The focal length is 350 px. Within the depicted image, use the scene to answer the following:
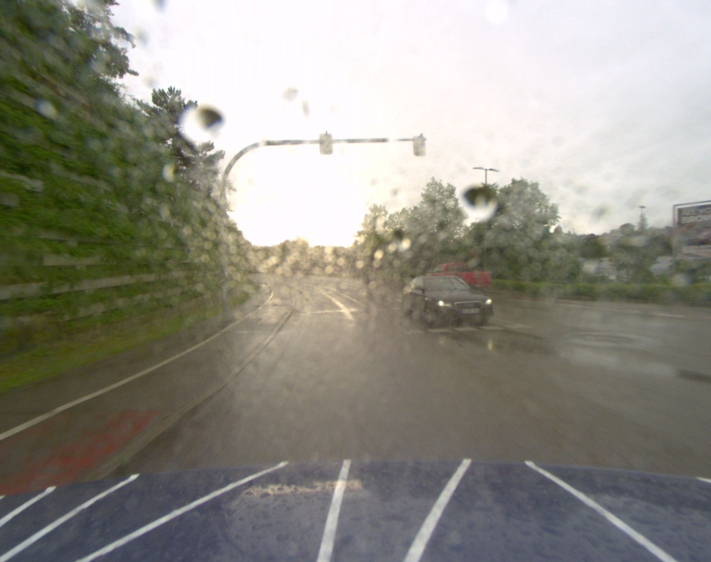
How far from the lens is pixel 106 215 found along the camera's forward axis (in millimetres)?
9530

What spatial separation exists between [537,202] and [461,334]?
21003 mm

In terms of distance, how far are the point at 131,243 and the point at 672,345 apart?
540 inches

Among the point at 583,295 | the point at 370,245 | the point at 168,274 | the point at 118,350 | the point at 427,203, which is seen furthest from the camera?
the point at 370,245

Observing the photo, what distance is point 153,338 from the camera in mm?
9166

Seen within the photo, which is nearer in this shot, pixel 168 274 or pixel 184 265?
pixel 168 274

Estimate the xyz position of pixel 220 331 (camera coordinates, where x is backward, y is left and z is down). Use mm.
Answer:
(-10391, 3987, 1496)

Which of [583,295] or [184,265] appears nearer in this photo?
[184,265]

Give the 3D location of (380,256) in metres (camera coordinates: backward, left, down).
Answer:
(-49.22, -3.38, -3.42)

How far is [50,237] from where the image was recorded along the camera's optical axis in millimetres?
7550

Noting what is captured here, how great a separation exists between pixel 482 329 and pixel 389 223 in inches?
1395

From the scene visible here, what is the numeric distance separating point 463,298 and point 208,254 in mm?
14763

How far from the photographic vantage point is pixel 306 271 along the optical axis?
7794 cm

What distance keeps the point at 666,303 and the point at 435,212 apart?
21.8 m

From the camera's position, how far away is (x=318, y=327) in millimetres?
11267

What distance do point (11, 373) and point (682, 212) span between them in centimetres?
2096

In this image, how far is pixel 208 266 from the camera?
18299 millimetres

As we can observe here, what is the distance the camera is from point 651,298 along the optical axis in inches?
572

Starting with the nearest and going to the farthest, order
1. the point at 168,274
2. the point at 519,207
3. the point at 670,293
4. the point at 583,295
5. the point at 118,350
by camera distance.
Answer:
1. the point at 118,350
2. the point at 168,274
3. the point at 670,293
4. the point at 583,295
5. the point at 519,207

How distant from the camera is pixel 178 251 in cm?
1444

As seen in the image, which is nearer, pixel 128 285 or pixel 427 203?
pixel 128 285

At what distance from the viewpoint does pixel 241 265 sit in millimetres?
28633

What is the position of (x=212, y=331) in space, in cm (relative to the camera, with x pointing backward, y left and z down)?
(-1016, 414, 145)
